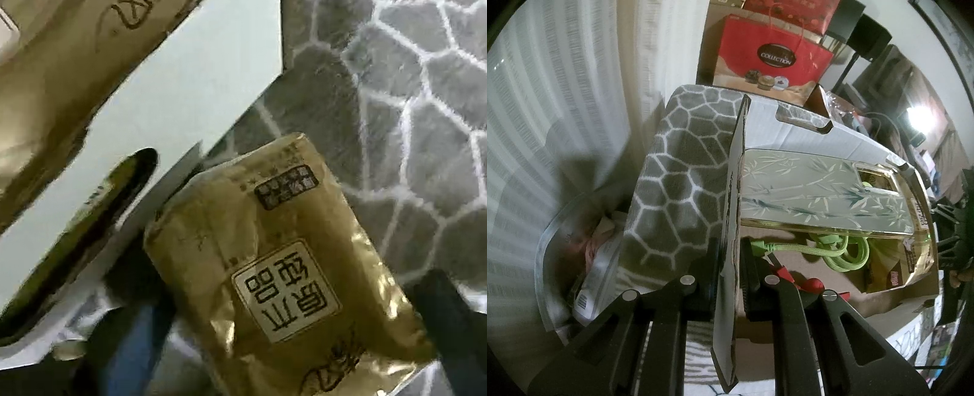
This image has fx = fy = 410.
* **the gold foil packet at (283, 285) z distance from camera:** 4.0 inches.
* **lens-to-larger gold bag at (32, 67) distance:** 3.1 inches.
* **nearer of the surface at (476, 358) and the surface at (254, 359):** The surface at (476, 358).
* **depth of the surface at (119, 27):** 3.3 inches.
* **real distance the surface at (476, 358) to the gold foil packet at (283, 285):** 2.0 inches.
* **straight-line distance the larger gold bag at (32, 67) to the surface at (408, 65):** 4.9 inches.
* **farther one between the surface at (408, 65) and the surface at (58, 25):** The surface at (408, 65).
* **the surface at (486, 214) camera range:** 4.7 inches.
